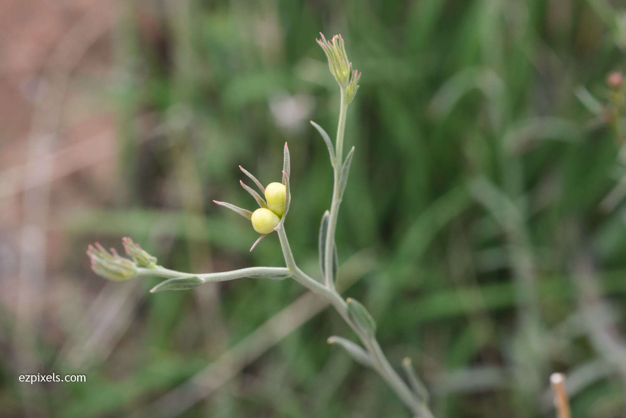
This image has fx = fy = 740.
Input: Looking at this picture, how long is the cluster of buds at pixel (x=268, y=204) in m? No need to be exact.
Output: That's around 0.02 metres.
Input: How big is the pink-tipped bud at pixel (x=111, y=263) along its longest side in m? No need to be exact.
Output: 0.01 metres.
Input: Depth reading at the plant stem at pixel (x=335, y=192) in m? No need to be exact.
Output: Somewhere near 0.16 metres.
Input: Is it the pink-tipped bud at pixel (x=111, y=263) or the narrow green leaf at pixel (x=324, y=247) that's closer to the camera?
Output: The pink-tipped bud is the nearer one.
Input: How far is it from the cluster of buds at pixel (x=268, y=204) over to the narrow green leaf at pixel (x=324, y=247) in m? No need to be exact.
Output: roughly 0.03 metres
